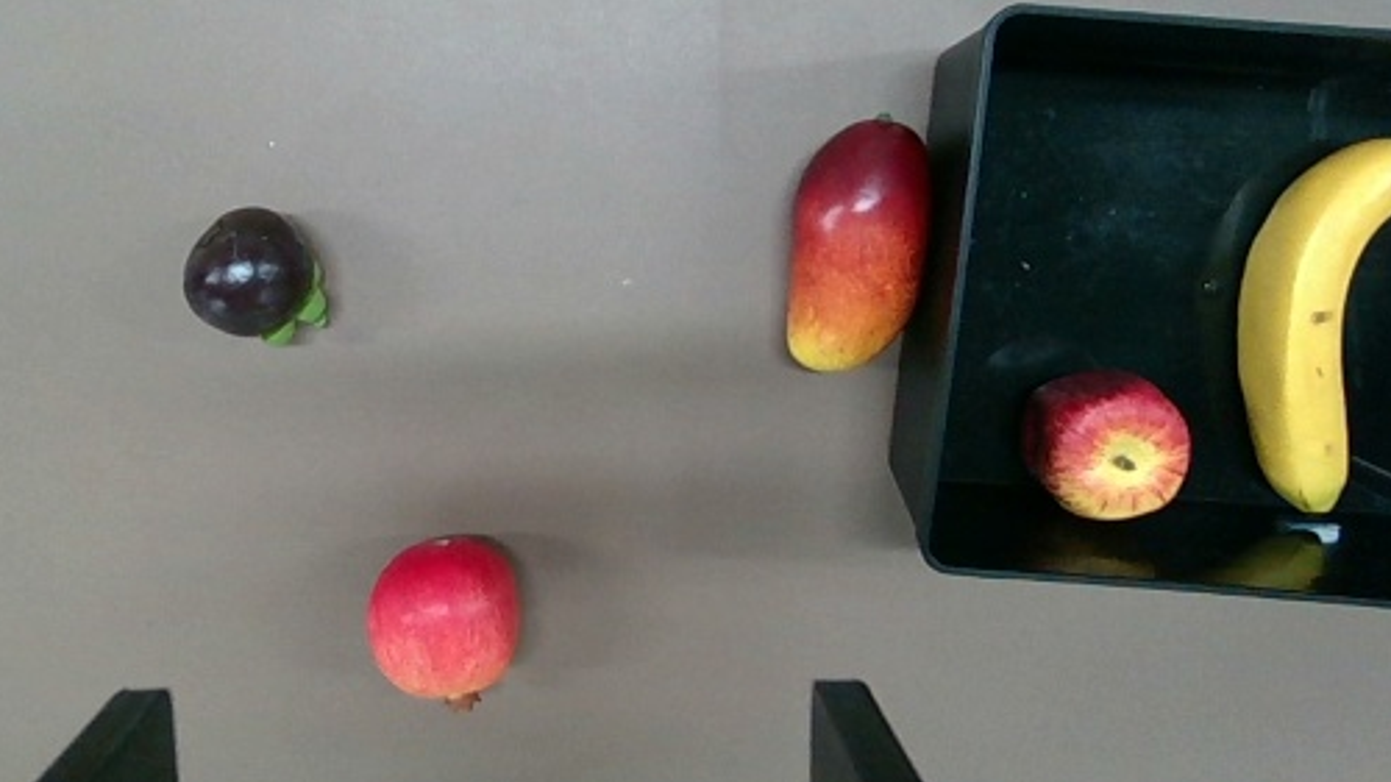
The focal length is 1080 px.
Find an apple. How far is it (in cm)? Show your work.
Position in the image: (1105, 441)
Edges: (1105, 368), (1105, 519)
Span in pixels = 519 - 368 = 151 px
Real span ≈ 7.0 cm
Distance from the camera = focal length * real span / span in pixels = 1080 * 7.0 / 151 = 50.1 cm
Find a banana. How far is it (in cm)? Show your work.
Position in the image: (1328, 212)
Edges: (1263, 471), (1372, 140)
Span in pixels = sqrt((1372 - 1263)^2 + (471 - 140)^2) = 348 px
Real span ≈ 16.6 cm
Distance from the camera = focal length * real span / span in pixels = 1080 * 16.6 / 348 = 51.5 cm
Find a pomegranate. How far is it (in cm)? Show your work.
Position in the image: (443, 610)
Edges: (418, 696), (471, 538)
Span in pixels = sqrt((471 - 418)^2 + (696 - 538)^2) = 167 px
Real span ≈ 8.1 cm
Distance from the camera = focal length * real span / span in pixels = 1080 * 8.1 / 167 = 52.4 cm
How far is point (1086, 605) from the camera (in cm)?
57.1
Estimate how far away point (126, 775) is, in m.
0.134
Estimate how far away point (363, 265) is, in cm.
55.5
